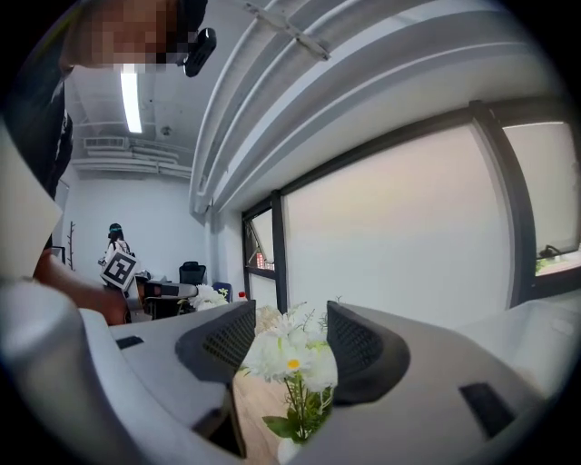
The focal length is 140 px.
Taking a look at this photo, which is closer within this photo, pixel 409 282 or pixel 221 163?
pixel 409 282

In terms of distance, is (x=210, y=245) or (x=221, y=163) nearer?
(x=221, y=163)

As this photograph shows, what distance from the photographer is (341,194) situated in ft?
2.868

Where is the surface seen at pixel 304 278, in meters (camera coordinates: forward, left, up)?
(1.133, -0.118, -0.374)

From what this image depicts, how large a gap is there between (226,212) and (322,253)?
1494mm

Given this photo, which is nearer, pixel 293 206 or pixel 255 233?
pixel 293 206

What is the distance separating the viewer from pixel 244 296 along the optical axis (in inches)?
23.41

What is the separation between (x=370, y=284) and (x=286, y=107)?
3.788 ft

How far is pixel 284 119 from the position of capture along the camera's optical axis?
719 mm

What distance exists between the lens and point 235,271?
70.92 inches

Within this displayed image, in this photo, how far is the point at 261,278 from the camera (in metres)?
1.608

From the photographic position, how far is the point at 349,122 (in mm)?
525

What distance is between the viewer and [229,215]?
6.119 ft

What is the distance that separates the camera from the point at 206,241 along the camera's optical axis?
222.6cm

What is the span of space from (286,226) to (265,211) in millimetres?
319

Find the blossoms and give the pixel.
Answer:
(291, 359)

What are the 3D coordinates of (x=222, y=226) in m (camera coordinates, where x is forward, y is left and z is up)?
(1.936, 1.014, 0.116)

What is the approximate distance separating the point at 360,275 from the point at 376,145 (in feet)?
2.521
